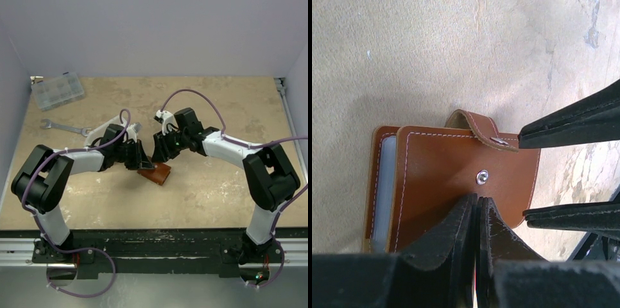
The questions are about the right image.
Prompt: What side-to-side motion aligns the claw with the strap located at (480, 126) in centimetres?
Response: right: 0.2

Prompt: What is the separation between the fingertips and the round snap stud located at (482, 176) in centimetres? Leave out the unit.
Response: 1.4

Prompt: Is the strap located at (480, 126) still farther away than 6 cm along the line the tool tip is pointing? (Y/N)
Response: N

